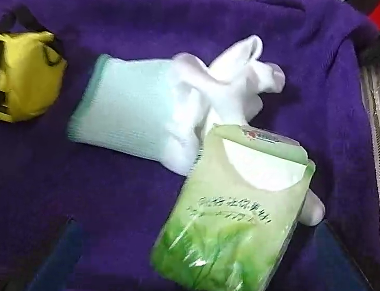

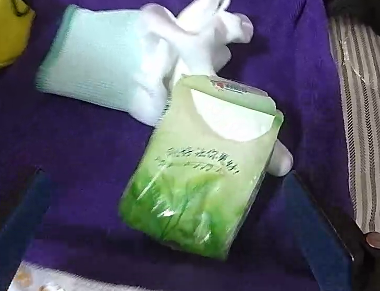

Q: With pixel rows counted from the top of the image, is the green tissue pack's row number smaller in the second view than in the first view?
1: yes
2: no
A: 1
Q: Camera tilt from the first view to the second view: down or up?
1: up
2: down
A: 2
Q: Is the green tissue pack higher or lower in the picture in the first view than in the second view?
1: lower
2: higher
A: 1
